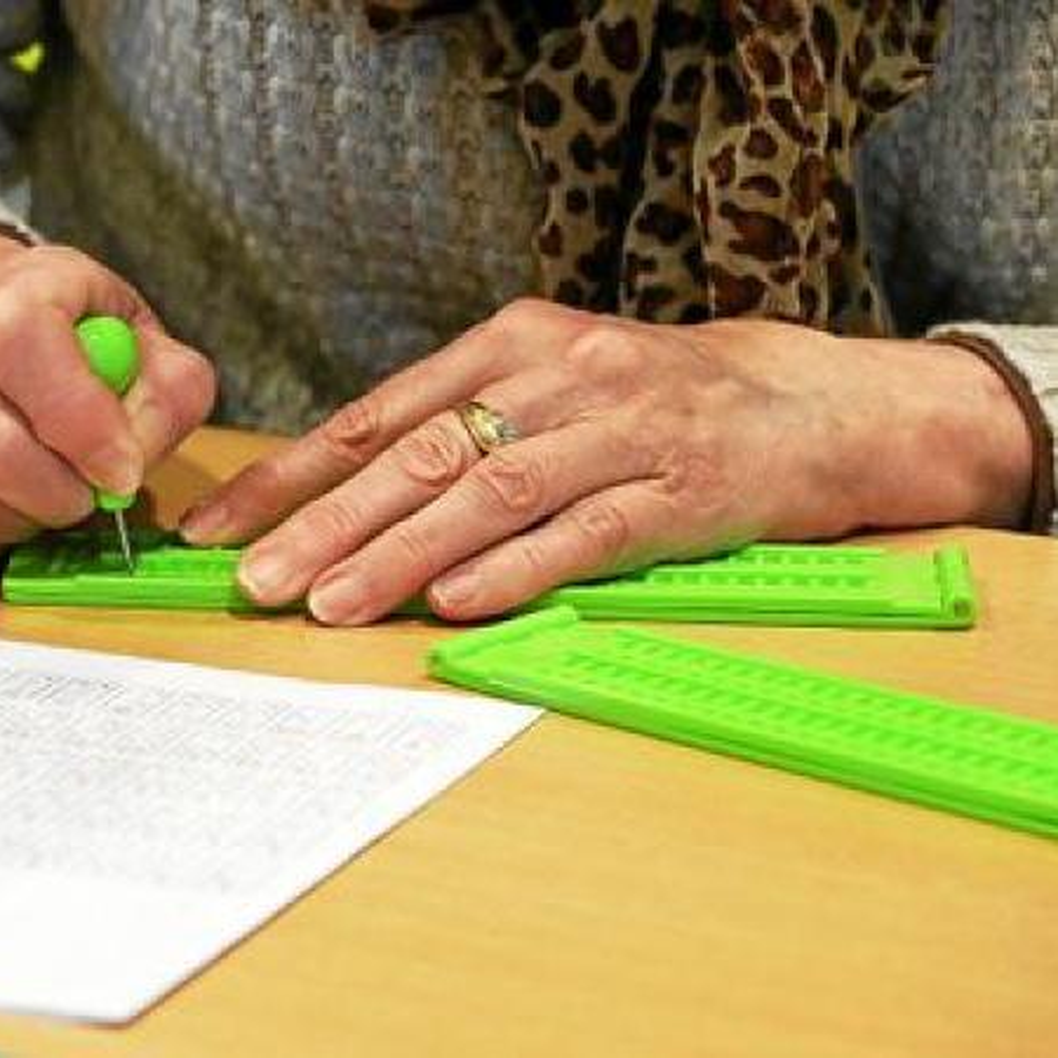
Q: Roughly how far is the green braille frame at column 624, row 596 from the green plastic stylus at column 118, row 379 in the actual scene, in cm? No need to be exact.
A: 12 cm
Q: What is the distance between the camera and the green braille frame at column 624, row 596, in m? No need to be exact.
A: 0.90 m
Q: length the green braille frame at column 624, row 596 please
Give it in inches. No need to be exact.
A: 8 in
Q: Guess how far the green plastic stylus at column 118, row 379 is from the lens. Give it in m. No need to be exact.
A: 0.92 m
